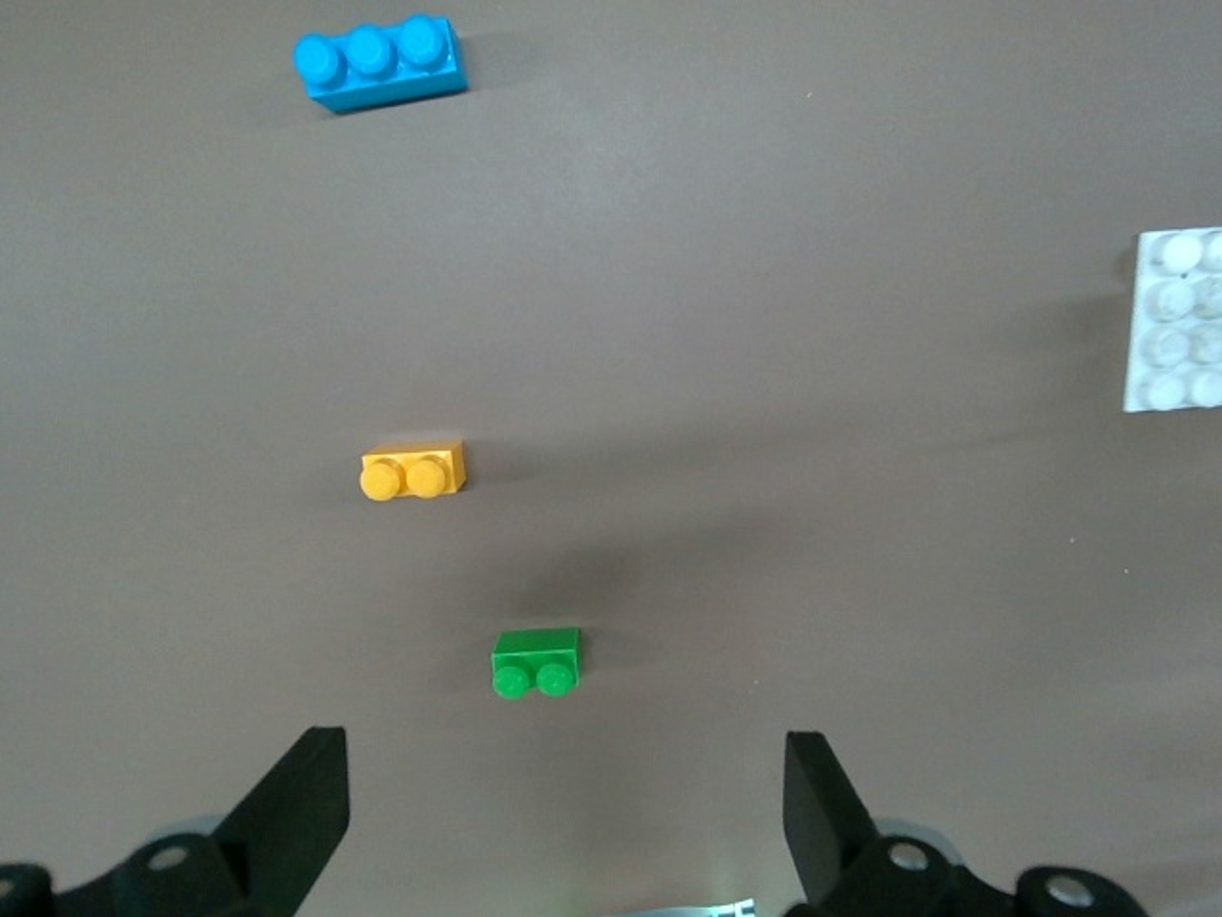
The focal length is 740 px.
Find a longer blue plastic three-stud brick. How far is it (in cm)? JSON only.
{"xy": [375, 65], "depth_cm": 43.9}
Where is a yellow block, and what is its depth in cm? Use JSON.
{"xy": [405, 469], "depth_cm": 50.8}
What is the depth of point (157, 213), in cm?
50.2
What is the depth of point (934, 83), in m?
0.489
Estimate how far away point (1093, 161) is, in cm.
50.1
